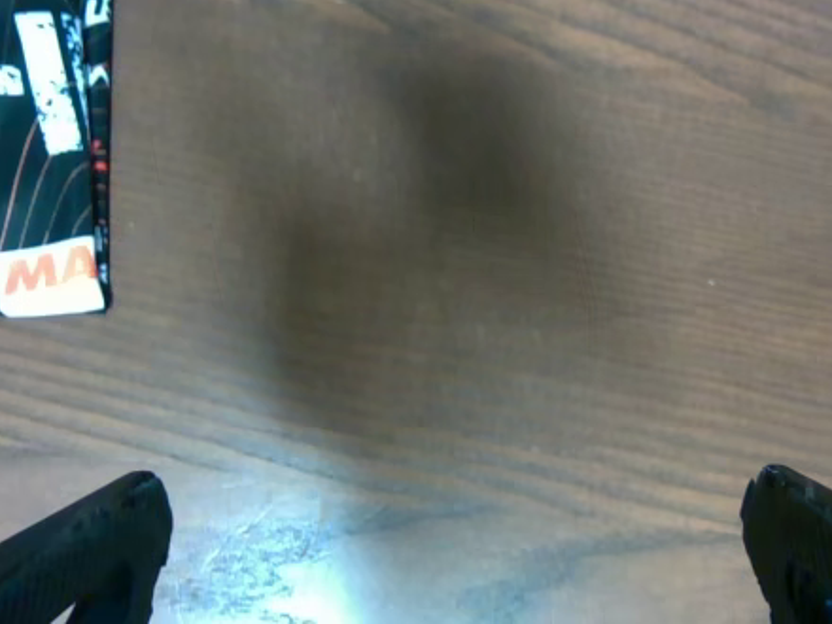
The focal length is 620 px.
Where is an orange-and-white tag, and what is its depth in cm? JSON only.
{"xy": [44, 275], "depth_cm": 20.7}
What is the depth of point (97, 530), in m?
0.077
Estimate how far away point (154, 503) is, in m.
0.092
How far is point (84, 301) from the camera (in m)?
0.210
